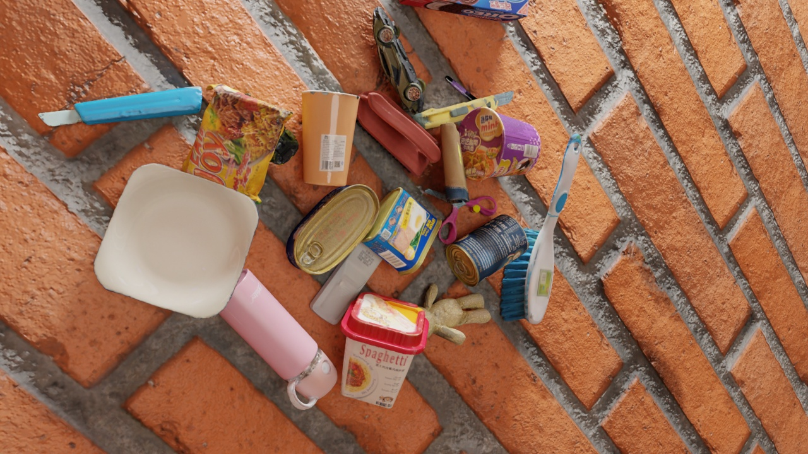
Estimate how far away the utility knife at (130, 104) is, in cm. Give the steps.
Edge pixels: (39, 117), (202, 98)
Physical size across the view ≈ 19.7 cm
Size in pixels = √((202 - 39)² + (117 - 98)²) = 164 px
Focal length ≈ 580 px
Distance = focal length × physical size / size in pixels = 580 × 19.7 / 164 = 69.7 cm
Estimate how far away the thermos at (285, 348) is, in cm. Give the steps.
Edge pixels: (235, 287), (324, 396)
Physical size across the view ≈ 18.6 cm
Size in pixels = √((324 - 235)² + (396 - 287)²) = 141 px
Distance = focal length × physical size / size in pixels = 580 × 18.6 / 141 = 76.5 cm
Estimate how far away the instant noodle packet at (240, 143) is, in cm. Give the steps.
Edge pixels: (202, 115), (295, 153)
Physical size across the view ≈ 12.5 cm
Size in pixels = √((295 - 202)² + (153 - 115)²) = 100 px
Distance = focal length × physical size / size in pixels = 580 × 12.5 / 100 = 72.5 cm
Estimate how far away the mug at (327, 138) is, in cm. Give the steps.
Edge pixels: (330, 91), (322, 185)
Physical size across the view ≈ 12.8 cm
Size in pixels = √((330 - 322)² + (185 - 91)²) = 94 px
Distance = focal length × physical size / size in pixels = 580 × 12.8 / 94 = 79.0 cm
